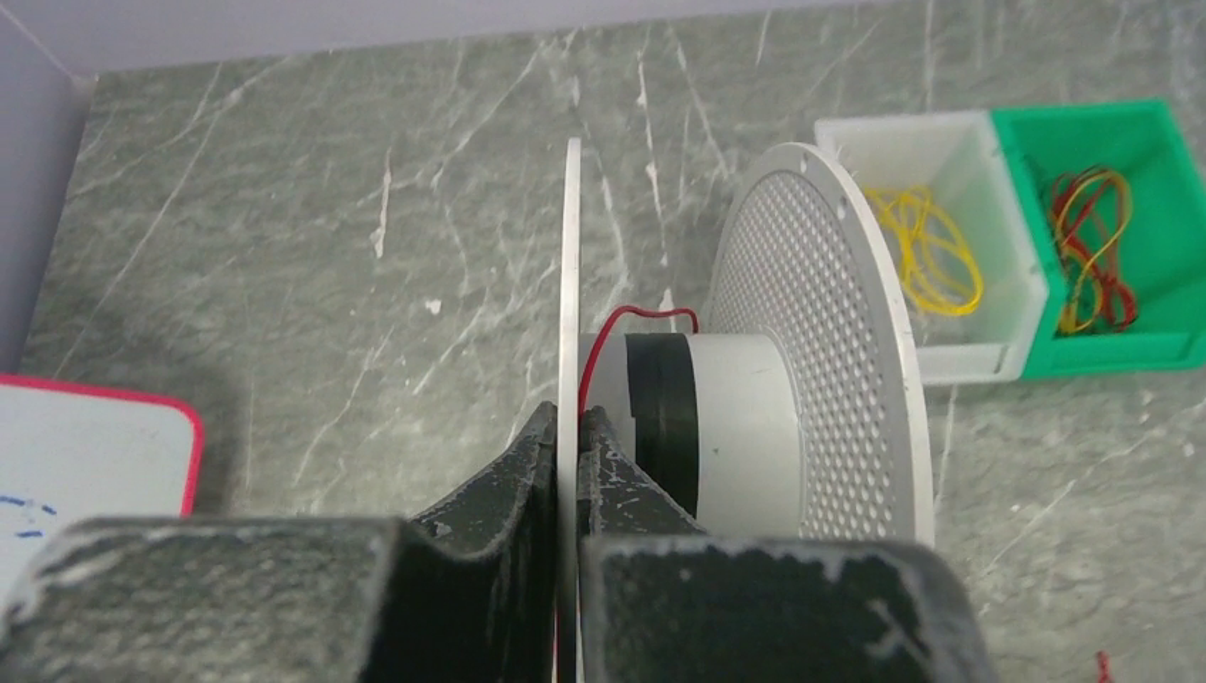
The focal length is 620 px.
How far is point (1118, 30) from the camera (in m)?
0.540
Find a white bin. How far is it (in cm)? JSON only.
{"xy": [898, 127], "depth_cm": 42.1}
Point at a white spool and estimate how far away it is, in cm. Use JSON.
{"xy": [754, 429], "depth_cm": 16.3}
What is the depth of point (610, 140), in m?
0.519
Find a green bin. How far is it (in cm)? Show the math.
Position in the image: (1095, 115)
Edge pixels: (1095, 106), (1111, 371)
Apparent span = √((1111 - 1095)² + (371 - 106)²) = 265 px
Real span ≈ 18.2 cm
Distance = focal length × real span / apparent span = 620 × 18.2 / 265 = 42.6 cm
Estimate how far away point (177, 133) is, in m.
0.541
